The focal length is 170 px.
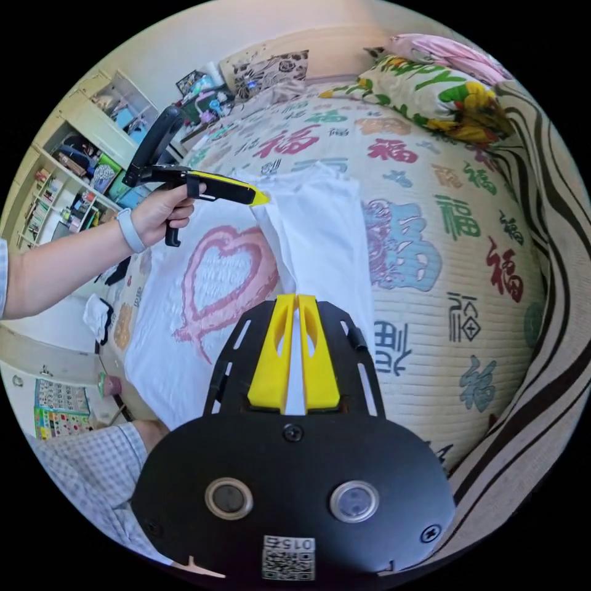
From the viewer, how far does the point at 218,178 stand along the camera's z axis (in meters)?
0.188

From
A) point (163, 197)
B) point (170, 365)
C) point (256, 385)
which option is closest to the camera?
point (256, 385)

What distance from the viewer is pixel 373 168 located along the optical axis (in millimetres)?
247

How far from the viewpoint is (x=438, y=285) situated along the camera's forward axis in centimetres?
17.6

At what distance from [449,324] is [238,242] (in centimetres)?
33.4

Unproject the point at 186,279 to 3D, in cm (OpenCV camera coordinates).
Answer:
(-21.8, -4.2, 29.8)

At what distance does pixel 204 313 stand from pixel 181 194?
7.20 inches

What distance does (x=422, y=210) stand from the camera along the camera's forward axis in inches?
8.05

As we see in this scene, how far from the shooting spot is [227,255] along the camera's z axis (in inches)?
10.89

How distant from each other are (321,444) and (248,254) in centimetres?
26.5

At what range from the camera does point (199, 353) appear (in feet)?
0.805

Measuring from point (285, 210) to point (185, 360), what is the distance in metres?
0.307

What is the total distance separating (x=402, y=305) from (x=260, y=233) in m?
0.234

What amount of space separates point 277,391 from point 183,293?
0.316 meters

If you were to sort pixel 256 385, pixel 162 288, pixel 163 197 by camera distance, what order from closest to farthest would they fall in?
pixel 256 385 → pixel 163 197 → pixel 162 288

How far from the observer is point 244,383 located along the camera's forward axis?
0.208ft

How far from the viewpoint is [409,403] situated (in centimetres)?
15.4

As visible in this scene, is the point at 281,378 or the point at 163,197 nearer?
the point at 281,378

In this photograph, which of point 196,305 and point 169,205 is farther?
point 196,305

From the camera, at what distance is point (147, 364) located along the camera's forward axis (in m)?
0.289

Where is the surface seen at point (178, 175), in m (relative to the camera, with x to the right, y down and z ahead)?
(-0.157, -0.165, 0.161)

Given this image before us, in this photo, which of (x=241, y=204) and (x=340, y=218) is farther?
(x=241, y=204)

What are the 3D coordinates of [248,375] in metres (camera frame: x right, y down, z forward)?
(-0.021, 0.031, 0.067)
